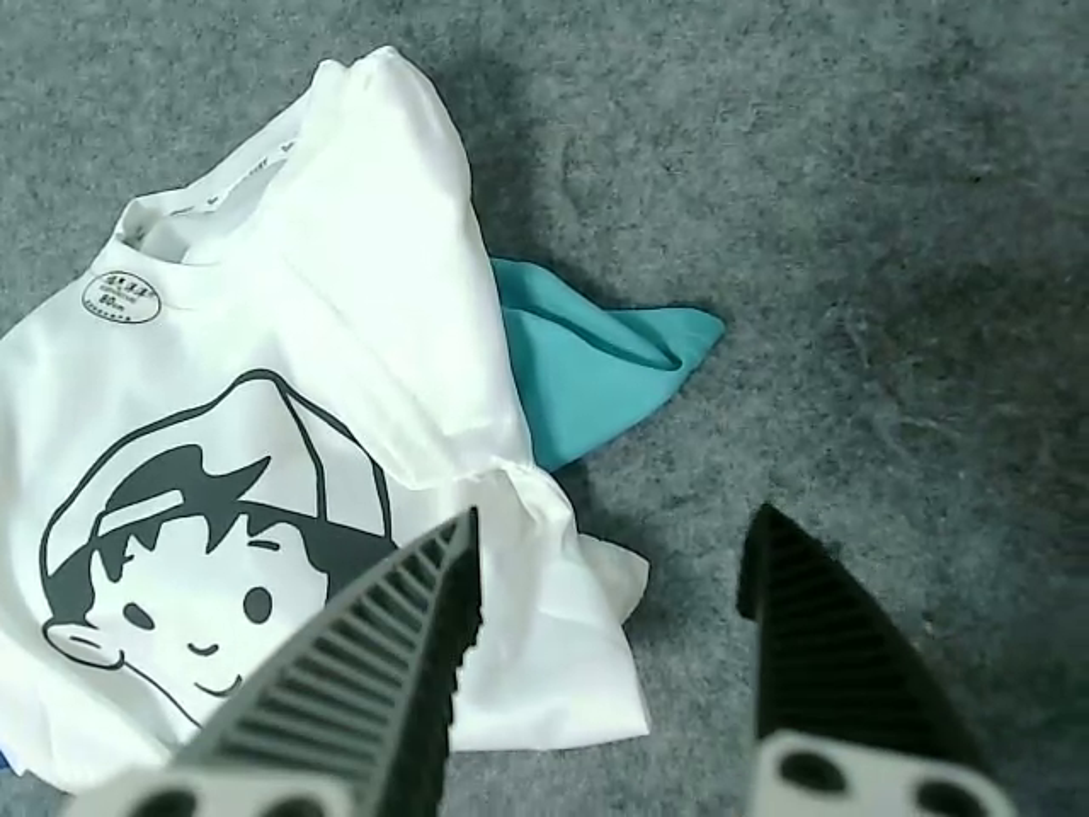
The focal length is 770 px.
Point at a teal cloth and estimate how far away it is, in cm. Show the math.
Pixel: (596, 370)
Edges: (560, 468), (604, 310)
Apparent size = sqrt((604 - 560)**2 + (468 - 310)**2) = 164 px
Actual size ~ 5.8 cm
Depth = focal length * actual size / apparent size = 770 * 5.8 / 164 = 27.2 cm
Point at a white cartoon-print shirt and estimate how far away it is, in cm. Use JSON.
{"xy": [259, 400], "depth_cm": 26.6}
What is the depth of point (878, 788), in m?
0.072
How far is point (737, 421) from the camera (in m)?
0.270
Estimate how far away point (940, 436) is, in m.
0.251
